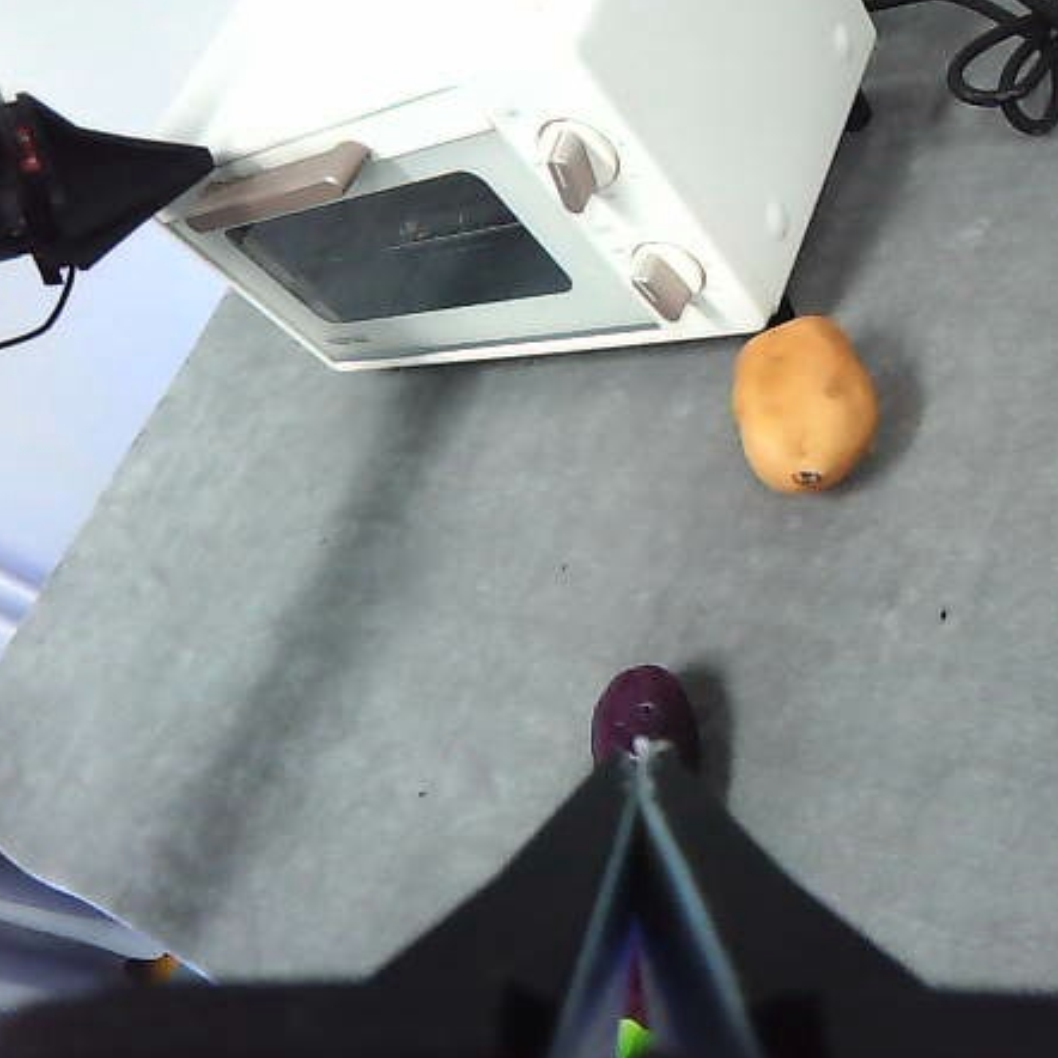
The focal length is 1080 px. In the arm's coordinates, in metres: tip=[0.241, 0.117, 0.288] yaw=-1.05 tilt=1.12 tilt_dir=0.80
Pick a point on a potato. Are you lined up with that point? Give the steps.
Potato: at (803, 393)
Going straight down, the gripper lands: below the picture
Gap right in the picture: about -0.039 m
Gap up in the picture: about 0.284 m
Picture right, in the arm's axes = (cos(yaw), sin(yaw)) = (cos(-1.05), sin(-1.05)) = (0.498, -0.867)
Picture up, in the arm's axes = (-sin(yaw), cos(yaw)) = (0.867, 0.498)
Move = gap right * picture right + gap up * picture up = -0.039 * (0.498, -0.867) + 0.284 * (0.867, 0.498) = (0.227, 0.175) m
Target = tip + move = (0.241, 0.117) + (0.227, 0.175) = (0.468, 0.292) m
Length of the move = sqrt(0.227^2 + 0.175^2) = 0.287 m
Lined up (within 0.02 m)? 0.287 >= 0.02, so no
